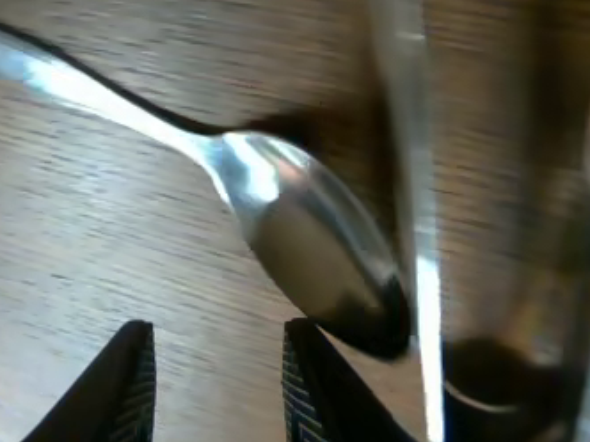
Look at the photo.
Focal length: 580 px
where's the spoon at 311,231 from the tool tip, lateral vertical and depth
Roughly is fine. right 16 mm, then up 15 mm, then forward 12 mm
